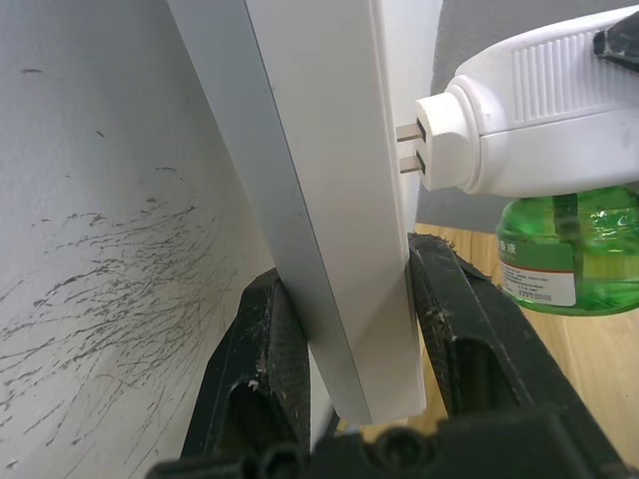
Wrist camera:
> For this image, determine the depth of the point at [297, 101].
6.4 cm
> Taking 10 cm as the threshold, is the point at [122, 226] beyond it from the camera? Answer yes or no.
No
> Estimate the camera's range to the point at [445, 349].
6.2 cm
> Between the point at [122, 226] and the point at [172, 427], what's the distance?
6.0 cm
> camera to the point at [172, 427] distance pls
10.6 cm
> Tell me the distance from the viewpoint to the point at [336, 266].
7.9 cm
